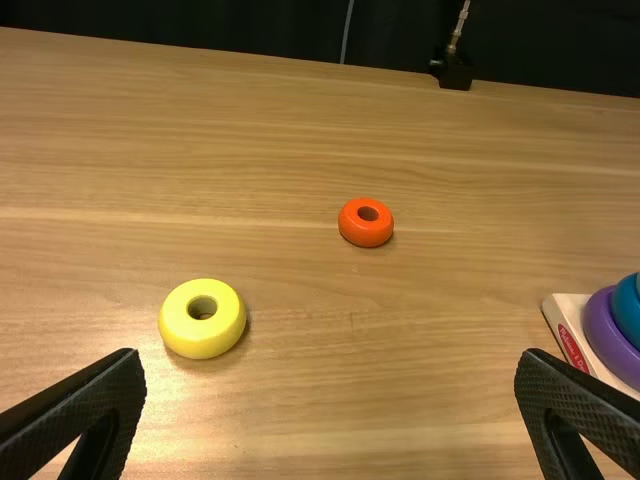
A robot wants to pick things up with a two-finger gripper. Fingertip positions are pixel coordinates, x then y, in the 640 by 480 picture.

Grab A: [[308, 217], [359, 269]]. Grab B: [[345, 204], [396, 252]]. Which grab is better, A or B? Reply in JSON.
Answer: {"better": "B", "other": "misses"}

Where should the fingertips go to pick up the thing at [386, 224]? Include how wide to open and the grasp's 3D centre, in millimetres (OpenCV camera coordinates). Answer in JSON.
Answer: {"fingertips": [[324, 218], [403, 240]], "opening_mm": 64, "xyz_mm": [32, -7, 311]}

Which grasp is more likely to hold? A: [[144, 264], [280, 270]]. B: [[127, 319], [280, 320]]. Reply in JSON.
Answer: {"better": "B", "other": "misses"}

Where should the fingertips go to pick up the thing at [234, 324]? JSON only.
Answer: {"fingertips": [[140, 337], [263, 315]]}

